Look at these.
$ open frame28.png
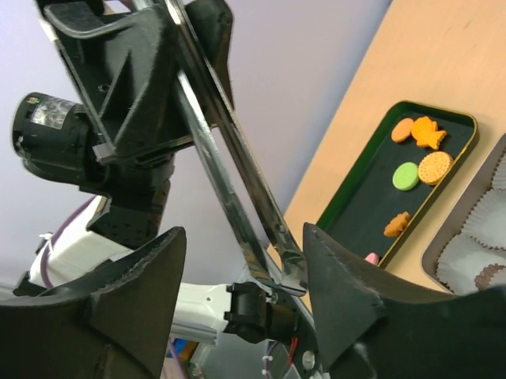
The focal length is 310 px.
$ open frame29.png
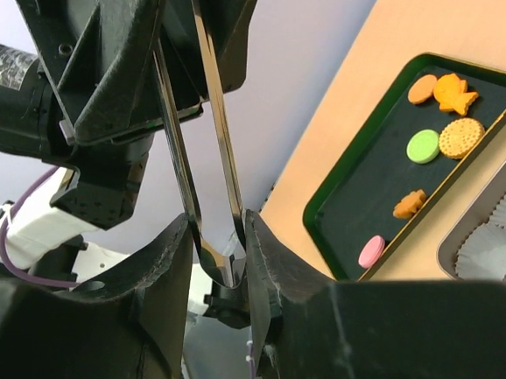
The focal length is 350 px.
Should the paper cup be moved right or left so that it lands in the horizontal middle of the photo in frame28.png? left
